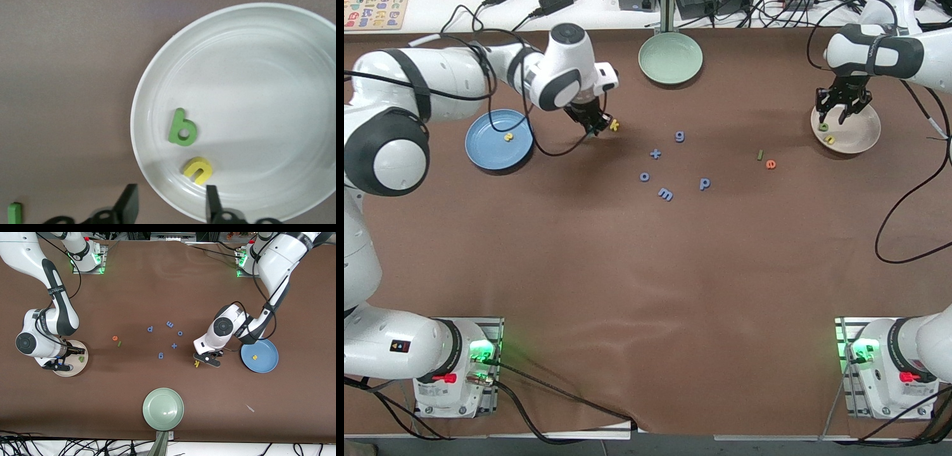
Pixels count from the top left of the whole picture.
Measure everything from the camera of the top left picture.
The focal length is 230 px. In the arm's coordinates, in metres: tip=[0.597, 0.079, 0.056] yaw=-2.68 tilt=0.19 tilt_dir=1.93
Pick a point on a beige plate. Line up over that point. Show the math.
Beige plate: at (326, 68)
Going straight down, the gripper lands at: (177, 160)
Gap right in the picture ≈ 0.124 m
Gap up in the picture ≈ 0.087 m
Picture right, in the arm's axes = (cos(yaw), sin(yaw)) = (cos(-2.68), sin(-2.68)) = (-0.895, -0.445)
Picture up, in the arm's axes = (-sin(yaw), cos(yaw)) = (0.445, -0.895)
Move = gap right × picture right + gap up × picture up = 0.124 × (-0.895, -0.445) + 0.087 × (0.445, -0.895) = (-0.072, -0.133) m
New position = tip + move = (0.597, 0.079) + (-0.072, -0.133) = (0.525, -0.054) m
Distance to move = √((-0.072)² + (-0.133)²) = 0.151 m
Lined up already (within 0.02 m)? 0.151 ≥ 0.02, so no
